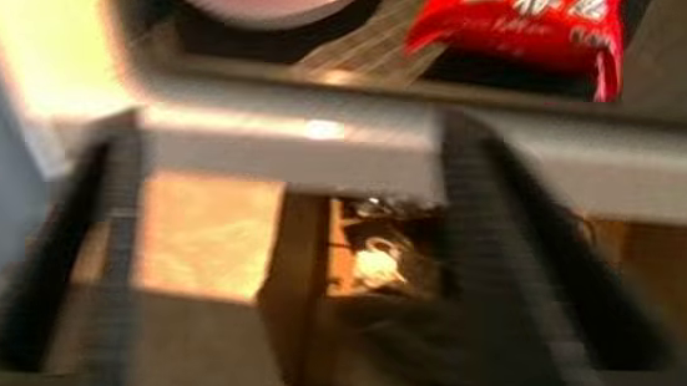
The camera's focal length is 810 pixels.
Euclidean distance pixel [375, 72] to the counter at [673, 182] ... 0.13 m
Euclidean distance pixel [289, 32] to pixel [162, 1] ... 0.07 m
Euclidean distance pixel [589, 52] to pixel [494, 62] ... 0.04 m
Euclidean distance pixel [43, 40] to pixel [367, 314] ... 0.82 m
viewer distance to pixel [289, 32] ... 0.38 m
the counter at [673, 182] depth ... 0.34 m
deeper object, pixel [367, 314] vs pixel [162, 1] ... Pixel [367, 314]
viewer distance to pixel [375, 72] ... 0.37 m
